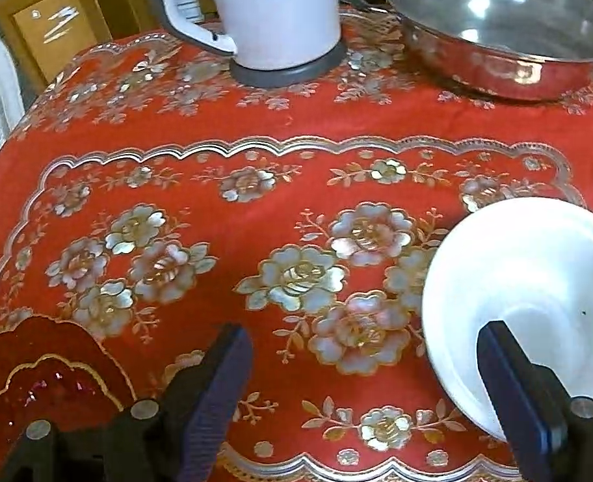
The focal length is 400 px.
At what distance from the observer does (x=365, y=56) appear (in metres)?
0.42

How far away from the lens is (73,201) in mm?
373

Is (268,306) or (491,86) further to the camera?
(491,86)

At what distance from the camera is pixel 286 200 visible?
0.32 meters

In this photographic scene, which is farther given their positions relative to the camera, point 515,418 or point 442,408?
point 442,408

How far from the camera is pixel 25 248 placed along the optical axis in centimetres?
35.3

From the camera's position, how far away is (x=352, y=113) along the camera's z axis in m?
0.36

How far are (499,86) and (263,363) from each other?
1.003 feet

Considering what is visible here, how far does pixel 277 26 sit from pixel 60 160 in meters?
0.30

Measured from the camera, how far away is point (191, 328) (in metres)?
0.27

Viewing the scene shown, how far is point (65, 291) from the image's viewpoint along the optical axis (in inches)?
12.29

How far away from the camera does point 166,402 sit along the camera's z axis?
83 mm

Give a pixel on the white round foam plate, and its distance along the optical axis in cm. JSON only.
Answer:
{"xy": [547, 298], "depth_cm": 22.6}

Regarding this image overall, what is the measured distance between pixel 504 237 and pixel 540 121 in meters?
0.19

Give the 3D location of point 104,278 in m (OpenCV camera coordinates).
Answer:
(-0.163, 0.032, 0.311)

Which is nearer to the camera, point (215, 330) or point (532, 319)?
point (532, 319)

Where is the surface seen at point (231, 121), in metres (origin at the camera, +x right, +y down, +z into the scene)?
(-0.068, -0.118, 0.388)

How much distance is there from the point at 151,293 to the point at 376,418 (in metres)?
0.19
